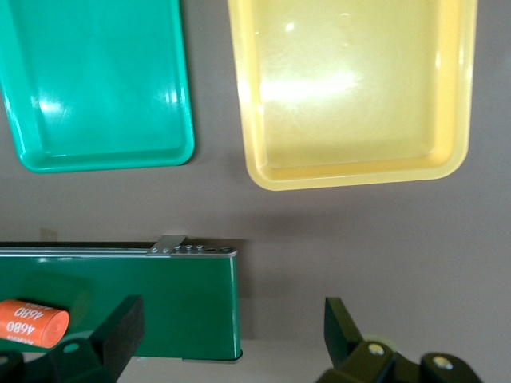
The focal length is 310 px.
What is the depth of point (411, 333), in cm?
45.2
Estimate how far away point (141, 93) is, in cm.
40.9
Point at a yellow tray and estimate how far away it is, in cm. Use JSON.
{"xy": [351, 88], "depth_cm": 38.2}
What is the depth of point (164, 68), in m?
0.398
